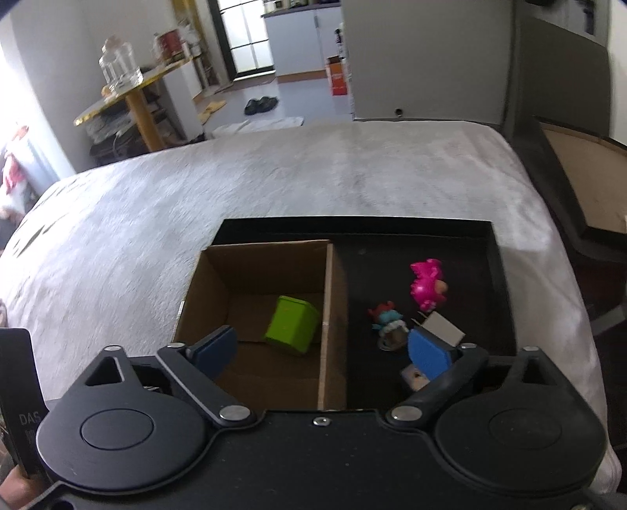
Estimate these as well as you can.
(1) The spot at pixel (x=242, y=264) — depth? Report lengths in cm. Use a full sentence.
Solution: The distance from the camera to the spot at pixel (x=242, y=264) is 32.5 cm.
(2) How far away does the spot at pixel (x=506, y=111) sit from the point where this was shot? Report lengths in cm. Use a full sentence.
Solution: Looking through the camera, the spot at pixel (x=506, y=111) is about 129.0 cm away.
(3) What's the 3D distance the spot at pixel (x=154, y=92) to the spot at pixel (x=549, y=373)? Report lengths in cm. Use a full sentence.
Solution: The distance from the spot at pixel (x=154, y=92) to the spot at pixel (x=549, y=373) is 192.6 cm.
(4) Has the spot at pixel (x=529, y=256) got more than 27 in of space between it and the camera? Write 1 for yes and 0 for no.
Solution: 0
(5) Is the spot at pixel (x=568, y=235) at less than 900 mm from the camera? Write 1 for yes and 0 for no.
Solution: 1
